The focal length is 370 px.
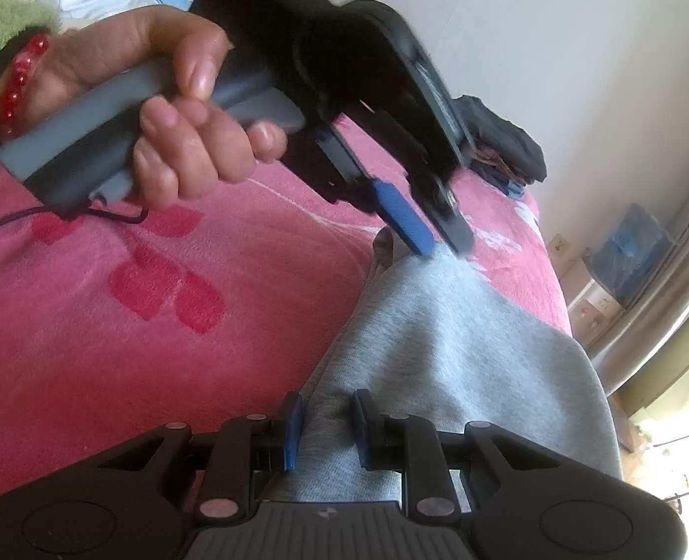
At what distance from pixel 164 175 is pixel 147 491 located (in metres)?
0.118

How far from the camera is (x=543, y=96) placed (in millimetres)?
1333

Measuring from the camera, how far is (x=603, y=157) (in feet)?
4.303

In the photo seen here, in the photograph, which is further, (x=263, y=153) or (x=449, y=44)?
(x=449, y=44)

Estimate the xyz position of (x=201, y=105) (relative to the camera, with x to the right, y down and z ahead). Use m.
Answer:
(-0.055, -0.070, 0.127)

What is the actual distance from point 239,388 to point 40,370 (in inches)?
3.81

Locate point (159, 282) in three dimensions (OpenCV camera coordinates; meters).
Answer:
(-0.103, 0.000, 0.190)

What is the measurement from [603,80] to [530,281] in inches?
58.90

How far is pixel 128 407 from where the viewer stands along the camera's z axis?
13.1cm

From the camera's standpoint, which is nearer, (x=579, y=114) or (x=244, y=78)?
(x=244, y=78)

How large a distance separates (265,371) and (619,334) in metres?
1.647

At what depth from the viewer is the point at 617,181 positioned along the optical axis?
1319mm

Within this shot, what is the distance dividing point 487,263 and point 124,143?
1.234 ft

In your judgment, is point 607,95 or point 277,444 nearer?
point 277,444

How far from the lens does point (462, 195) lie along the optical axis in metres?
0.563

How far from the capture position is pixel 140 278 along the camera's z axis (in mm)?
185

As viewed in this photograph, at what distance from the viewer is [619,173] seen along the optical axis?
1.298m

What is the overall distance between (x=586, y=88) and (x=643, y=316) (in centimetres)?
101.4

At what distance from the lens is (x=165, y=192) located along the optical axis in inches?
5.30

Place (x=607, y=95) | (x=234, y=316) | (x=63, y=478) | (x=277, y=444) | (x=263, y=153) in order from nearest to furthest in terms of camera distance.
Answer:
1. (x=63, y=478)
2. (x=277, y=444)
3. (x=263, y=153)
4. (x=234, y=316)
5. (x=607, y=95)

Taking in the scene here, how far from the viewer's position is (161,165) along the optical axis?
0.424 feet

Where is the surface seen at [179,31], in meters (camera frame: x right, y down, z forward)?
(-0.064, -0.103, 0.115)

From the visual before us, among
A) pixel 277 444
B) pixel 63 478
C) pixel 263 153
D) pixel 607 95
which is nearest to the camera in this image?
pixel 63 478
